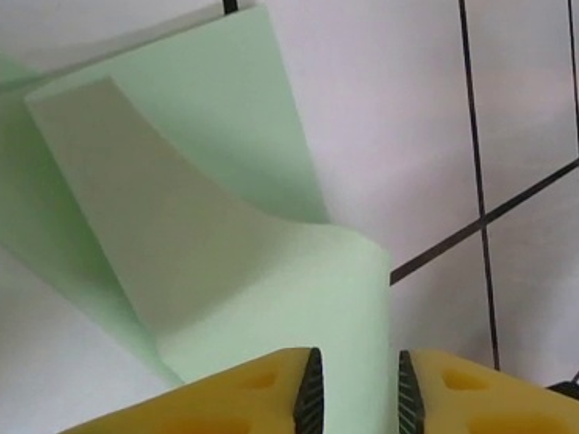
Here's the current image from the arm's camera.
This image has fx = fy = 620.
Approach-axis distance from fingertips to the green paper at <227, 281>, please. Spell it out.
four centimetres
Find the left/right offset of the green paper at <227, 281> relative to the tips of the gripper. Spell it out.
three centimetres left
